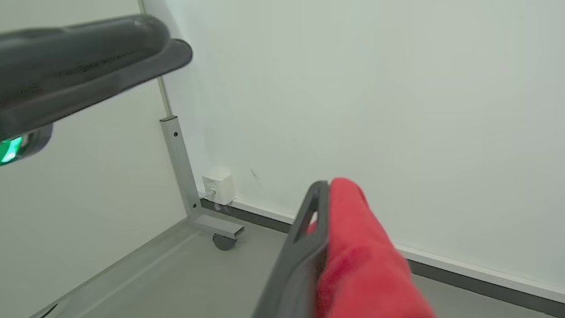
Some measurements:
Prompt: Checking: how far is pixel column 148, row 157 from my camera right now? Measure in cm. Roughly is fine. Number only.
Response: 91

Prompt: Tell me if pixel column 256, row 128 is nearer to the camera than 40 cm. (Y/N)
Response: N.

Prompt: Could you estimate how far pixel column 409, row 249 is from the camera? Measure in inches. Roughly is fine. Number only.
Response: 29

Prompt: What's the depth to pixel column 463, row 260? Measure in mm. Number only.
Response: 680

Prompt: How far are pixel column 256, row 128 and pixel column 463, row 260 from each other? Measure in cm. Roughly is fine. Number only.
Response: 61

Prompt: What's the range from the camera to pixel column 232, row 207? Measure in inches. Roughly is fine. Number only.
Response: 43

